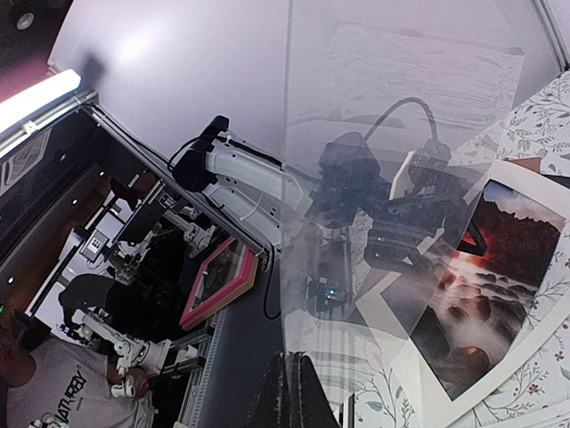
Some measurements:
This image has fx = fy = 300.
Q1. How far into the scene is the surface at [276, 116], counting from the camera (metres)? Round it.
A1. 0.69 metres

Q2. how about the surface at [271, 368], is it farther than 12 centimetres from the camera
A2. No

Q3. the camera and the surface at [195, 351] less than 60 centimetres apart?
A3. No

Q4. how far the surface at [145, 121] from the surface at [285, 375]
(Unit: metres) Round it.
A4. 0.81 metres

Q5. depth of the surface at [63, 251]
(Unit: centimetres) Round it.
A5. 295 centimetres

